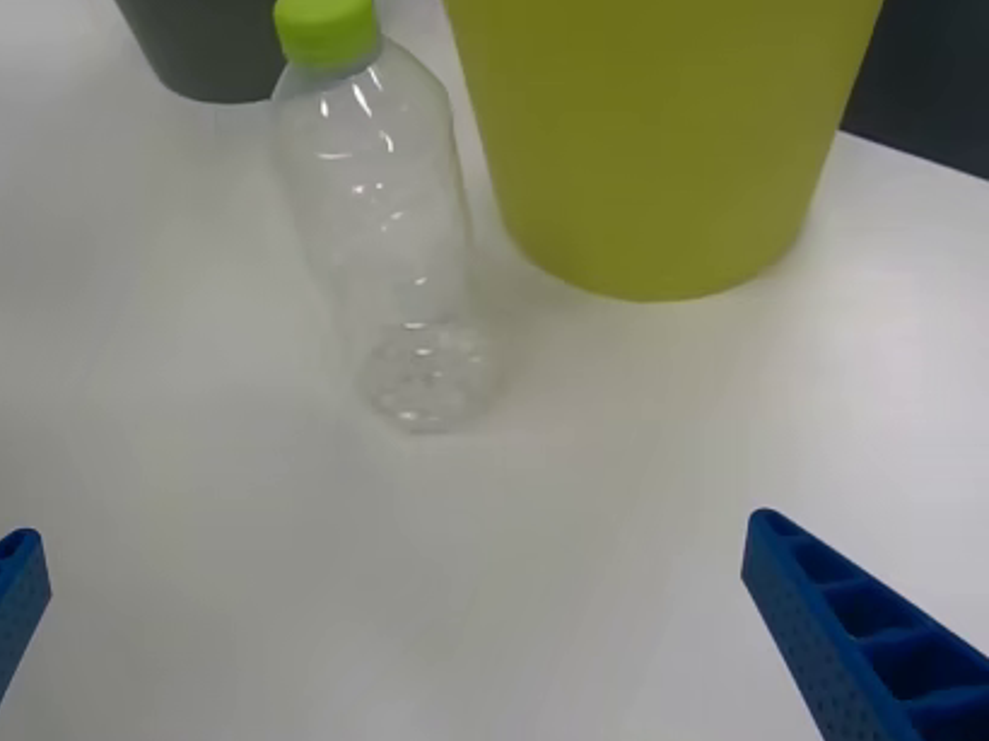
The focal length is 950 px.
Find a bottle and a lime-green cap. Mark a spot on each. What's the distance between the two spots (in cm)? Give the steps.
Bottle: at (367, 160), depth: about 30.2 cm
Lime-green cap: at (314, 20), depth: about 28.0 cm
Difference in the image plane: about 4.2 cm
Depth difference = 30.2 - 28.0 = 2.2 cm
Distance = sqrt(difference in the image plane^2 + depth difference^2) = sqrt(4.2^2 + 2.2^2) = 4.7 cm
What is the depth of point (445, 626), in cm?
36.1
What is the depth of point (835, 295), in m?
0.428
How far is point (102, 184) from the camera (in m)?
0.573
